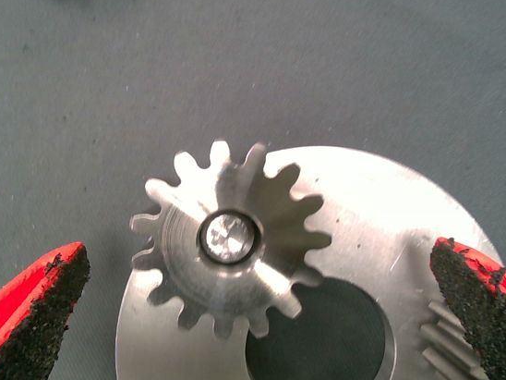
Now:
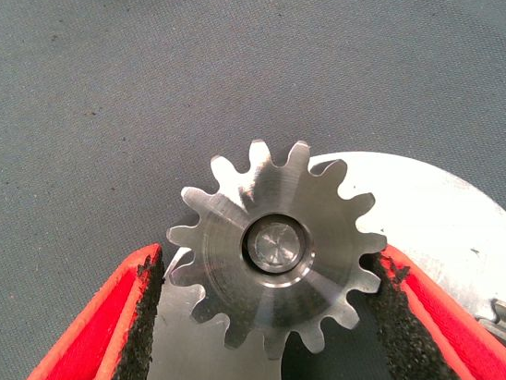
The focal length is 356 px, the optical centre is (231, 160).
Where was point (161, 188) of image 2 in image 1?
[130, 186]
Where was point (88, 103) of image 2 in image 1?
[59, 108]
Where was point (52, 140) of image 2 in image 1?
[26, 144]
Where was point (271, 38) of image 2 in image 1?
[230, 41]
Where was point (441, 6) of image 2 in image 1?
[392, 5]
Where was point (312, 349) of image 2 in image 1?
[257, 334]
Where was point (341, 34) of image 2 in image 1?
[297, 35]
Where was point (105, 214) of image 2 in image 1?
[78, 212]
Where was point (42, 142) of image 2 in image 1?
[17, 147]
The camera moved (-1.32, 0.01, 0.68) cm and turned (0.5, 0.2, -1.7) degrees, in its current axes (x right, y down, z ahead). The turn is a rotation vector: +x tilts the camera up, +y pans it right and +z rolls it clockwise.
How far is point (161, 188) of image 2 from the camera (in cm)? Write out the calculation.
Same point in image 1: (130, 186)
Lens distortion: small
With the camera's turn undone = (130, 186) rotated by (-0.5, -0.2, 1.7) degrees = (128, 186)
Shift in x = 128 - 161 = -33 px
Pixels from centre = 128 - 231 = -103 px
Depth = (focal length * move right - pixels from centre * move ahead) / shift = (356 * (-1.32) - (-103) * 0.68) / (-33) = (-469.92 - (-70.04)) / (-33) = -399.88 / (-33) = 12.1 cm
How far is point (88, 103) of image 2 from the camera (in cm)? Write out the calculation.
Same point in image 1: (59, 108)
Lens distortion: small
With the camera's turn undone = (59, 108) rotated by (-0.5, -0.2, 1.7) degrees = (59, 106)
Shift in x = 59 - 88 = -29 px
Pixels from centre = 59 - 231 = -172 px
Depth = (focal length * move right - pixels from centre * move ahead) / shift = (356 * (-1.32) - (-172) * 0.68) / (-29) = (-469.92 - (-116.96)) / (-29) = -352.96 / (-29) = 12.2 cm
